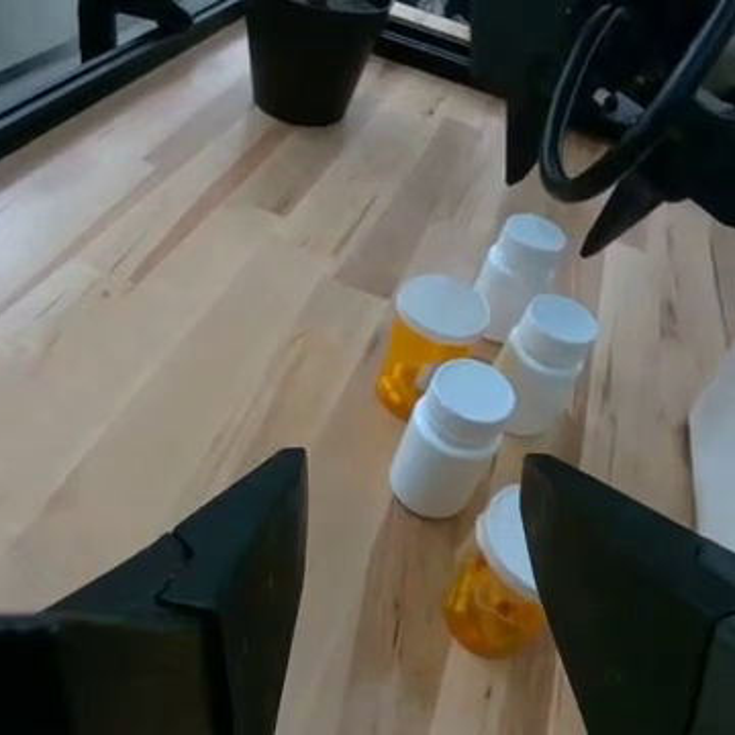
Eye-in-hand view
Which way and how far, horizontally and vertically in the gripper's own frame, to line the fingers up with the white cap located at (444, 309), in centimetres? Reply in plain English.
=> The in-plane displacement from the gripper axis to the white cap located at (444, 309) amounts to 2.7 cm right and 2.4 cm down.
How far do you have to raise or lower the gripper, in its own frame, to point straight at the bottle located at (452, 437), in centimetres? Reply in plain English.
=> The up/down offset of the bottle located at (452, 437) from the tool axis, in gripper coordinates, is 6.4 cm down.
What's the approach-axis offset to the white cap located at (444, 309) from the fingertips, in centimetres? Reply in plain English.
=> The fingertips would come level with the white cap located at (444, 309) after a forward move of 21.3 cm.
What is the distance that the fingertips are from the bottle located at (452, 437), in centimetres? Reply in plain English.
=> The separation between the fingertips and the bottle located at (452, 437) measures 16.7 cm.
